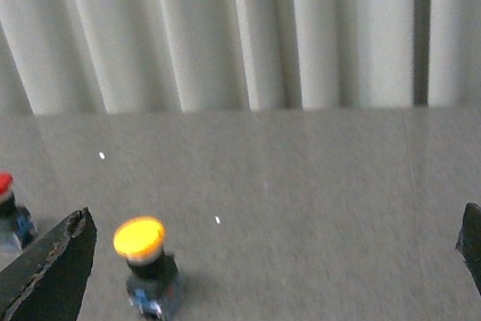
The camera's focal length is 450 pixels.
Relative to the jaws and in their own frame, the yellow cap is 0.073m left, 0.171m down and 0.167m forward.
